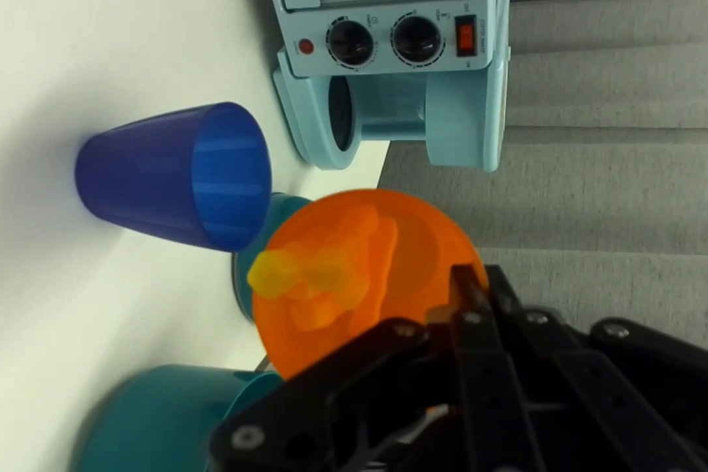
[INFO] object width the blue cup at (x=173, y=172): 3 in
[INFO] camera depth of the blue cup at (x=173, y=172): 9 in
